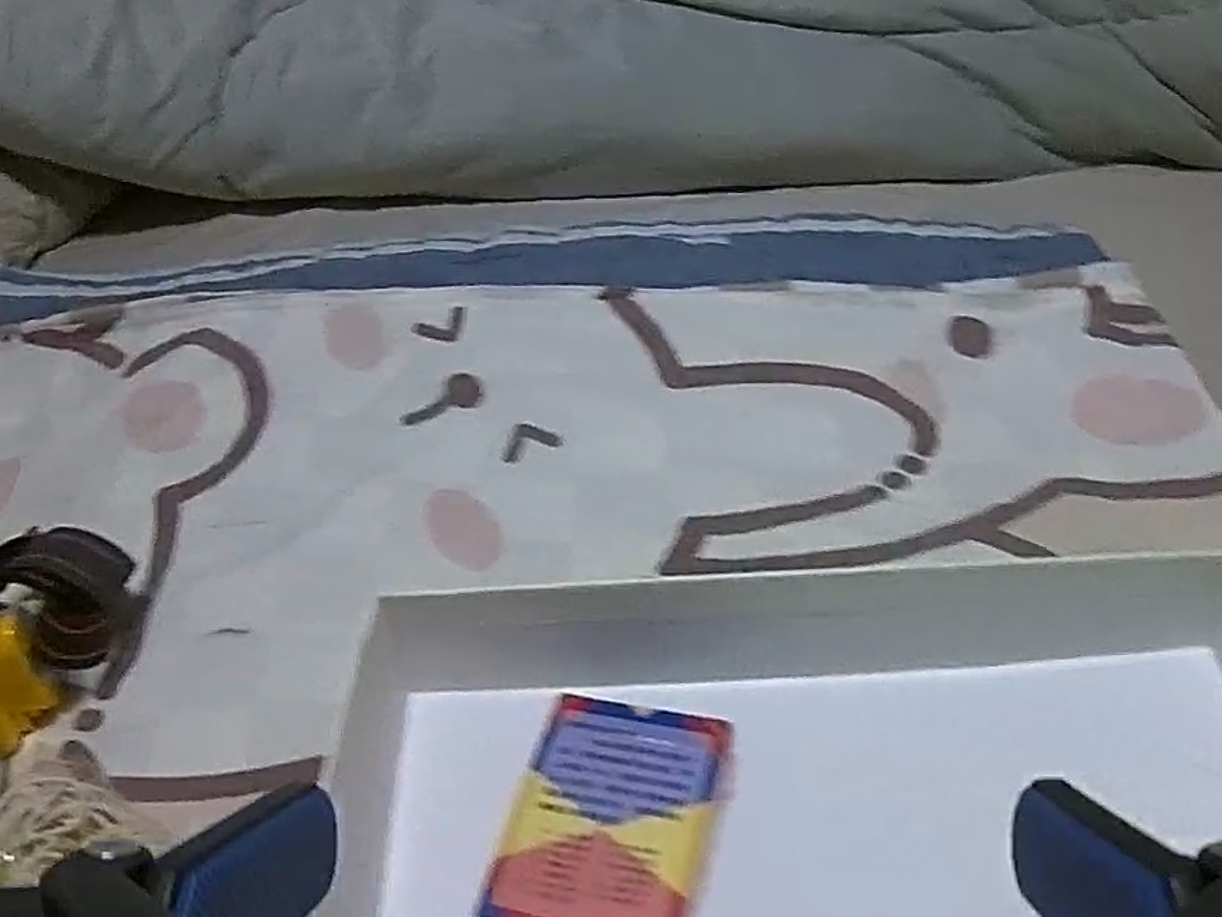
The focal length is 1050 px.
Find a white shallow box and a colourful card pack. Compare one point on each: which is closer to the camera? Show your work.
White shallow box: pixel (890, 706), depth ≈ 35.9 cm
Colourful card pack: pixel (601, 852), depth ≈ 29.9 cm
Depths: 29.9 < 35.9
Answer: colourful card pack
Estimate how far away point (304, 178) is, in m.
0.636
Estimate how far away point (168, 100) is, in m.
0.591
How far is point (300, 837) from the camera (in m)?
0.116
